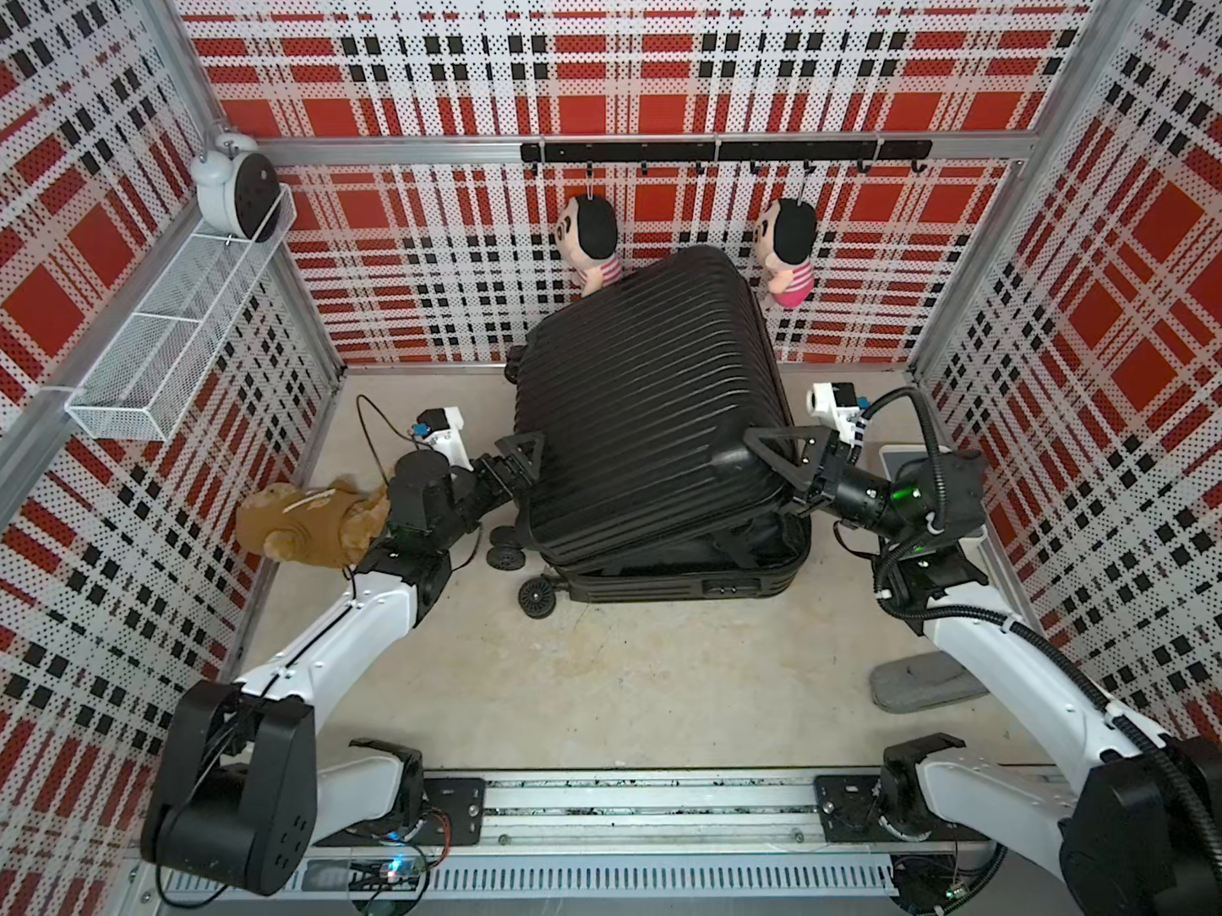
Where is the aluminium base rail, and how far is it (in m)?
(524, 844), 0.739 m
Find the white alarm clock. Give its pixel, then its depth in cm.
(239, 191), 80.8 cm
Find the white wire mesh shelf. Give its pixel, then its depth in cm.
(150, 377), 70.4 cm
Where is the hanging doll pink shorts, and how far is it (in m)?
(785, 231), 0.973 m
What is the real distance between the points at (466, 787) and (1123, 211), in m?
1.105
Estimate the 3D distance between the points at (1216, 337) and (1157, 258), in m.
0.127
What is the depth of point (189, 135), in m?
0.854
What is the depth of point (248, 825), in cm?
40.5
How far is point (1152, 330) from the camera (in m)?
0.753
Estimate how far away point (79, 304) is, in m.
0.678
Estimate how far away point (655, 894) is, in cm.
70.1
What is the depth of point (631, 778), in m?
0.782
